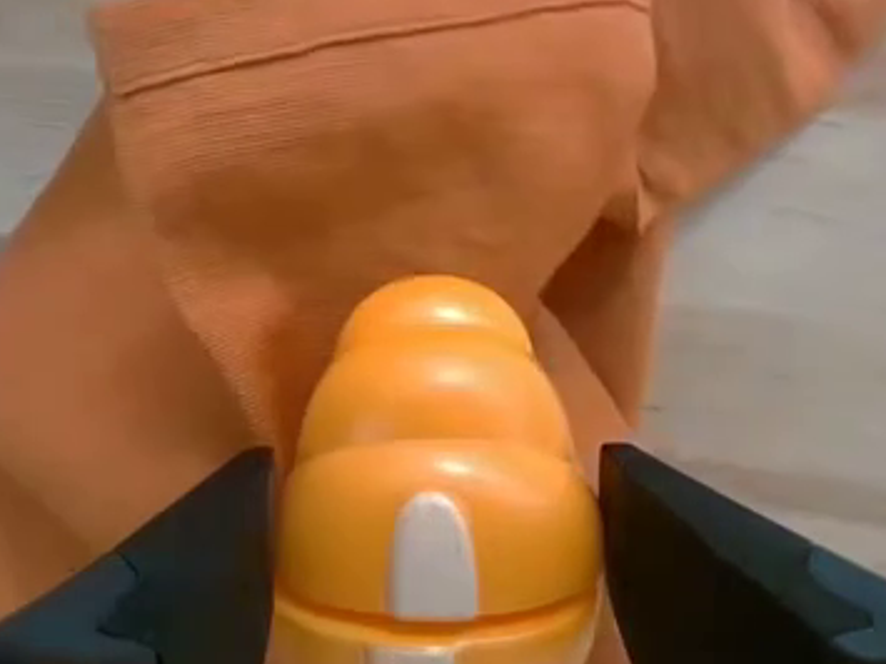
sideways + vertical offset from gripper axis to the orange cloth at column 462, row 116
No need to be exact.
Right: 4 millimeters, up: 44 millimeters
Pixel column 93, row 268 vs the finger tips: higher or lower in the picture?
Higher
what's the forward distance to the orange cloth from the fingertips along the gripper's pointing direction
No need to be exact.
41 millimeters
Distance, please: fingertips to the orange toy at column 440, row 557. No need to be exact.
21 millimeters
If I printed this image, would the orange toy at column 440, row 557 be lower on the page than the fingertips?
Yes
